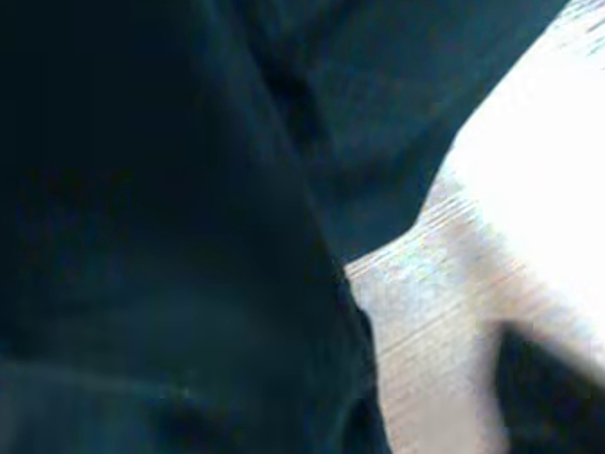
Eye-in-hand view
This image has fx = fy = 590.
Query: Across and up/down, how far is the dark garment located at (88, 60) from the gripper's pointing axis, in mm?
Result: Left: 43 mm and up: 24 mm
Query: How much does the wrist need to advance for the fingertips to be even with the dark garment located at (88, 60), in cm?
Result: 8.3 cm
